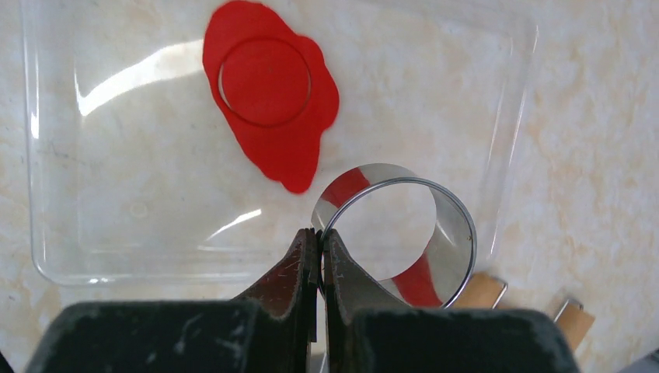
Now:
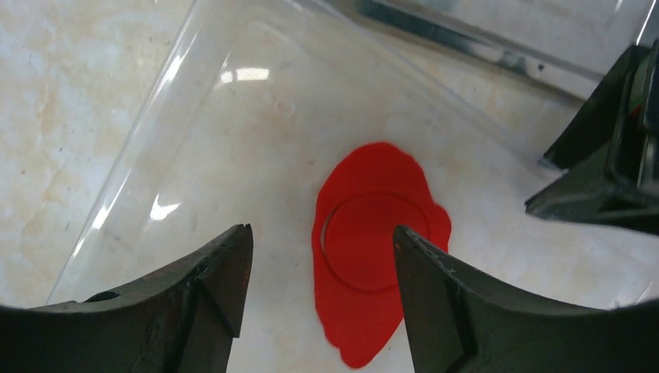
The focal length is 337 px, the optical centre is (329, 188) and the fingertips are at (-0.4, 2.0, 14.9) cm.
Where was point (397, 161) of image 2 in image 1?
[251, 11]
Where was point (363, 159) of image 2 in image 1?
[223, 19]
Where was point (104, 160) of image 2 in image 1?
[21, 95]
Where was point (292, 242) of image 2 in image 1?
[203, 110]
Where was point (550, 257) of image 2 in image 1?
[419, 49]
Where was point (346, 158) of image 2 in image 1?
[210, 23]
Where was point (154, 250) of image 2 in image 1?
[99, 156]
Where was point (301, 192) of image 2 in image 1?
[190, 66]
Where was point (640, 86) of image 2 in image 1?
out of view
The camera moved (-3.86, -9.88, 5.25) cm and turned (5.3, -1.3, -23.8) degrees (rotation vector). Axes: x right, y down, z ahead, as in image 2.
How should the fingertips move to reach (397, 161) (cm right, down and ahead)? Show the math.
In image 1: (251, 11)
Lens distortion: small
With the camera's turn undone = (251, 11) rotated by (-5.3, 1.3, 23.8) degrees = (330, 35)
Shift in y = 35 − 161 = -126 px
Pixels from centre = 35 − 188 = -153 px
Depth = (focal length × move down − pixels from centre × move ahead) ÷ shift = (337 × (-9.88) − (-153) × 5.25) ÷ (-126) = (-3329.56 − (-803.25)) ÷ (-126) = -2526.31 ÷ (-126) = 20.1 cm
Right of the camera = (x − centre x) × depth ÷ focal length = (397 − 329) × 20.1 ÷ 337 = 4.1 cm
Down from the camera = (y − centre y) × depth ÷ focal length = (161 − 188) × 20.1 ÷ 337 = -1.6 cm
Offset = (right, down, depth) − fingertips = (4.1, -1.6, 20.1) − (-0.4, 2.0, 14.9) = (4.5, -3.6, 5.2) cm
If I closed now, would that point be between the fingertips? no
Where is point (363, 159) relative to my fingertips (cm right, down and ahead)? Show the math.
In image 1: (223, 19)
Lens distortion: small
With the camera's turn undone = (223, 19) rotated by (-5.3, 1.3, 23.8) degrees = (303, 31)
Shift in y = 31 − 159 = -128 px
Pixels from centre = 31 − 188 = -157 px
Depth = (focal length × move down − pixels from centre × move ahead) ÷ shift = (337 × (-9.88) − (-157) × 5.25) ÷ (-128) = (-3329.56 − (-824.25)) ÷ (-128) = -2505.31 ÷ (-128) = 19.6 cm
Right of the camera = (x − centre x) × depth ÷ focal length = (363 − 329) × 19.6 ÷ 337 = 2.0 cm
Down from the camera = (y − centre y) × depth ÷ focal length = (159 − 188) × 19.6 ÷ 337 = -1.7 cm
Offset = (right, down, depth) − fingertips = (2.0, -1.7, 19.6) − (-0.4, 2.0, 14.9) = (2.4, -3.7, 4.7) cm
If I closed now, would that point be between the fingertips? no
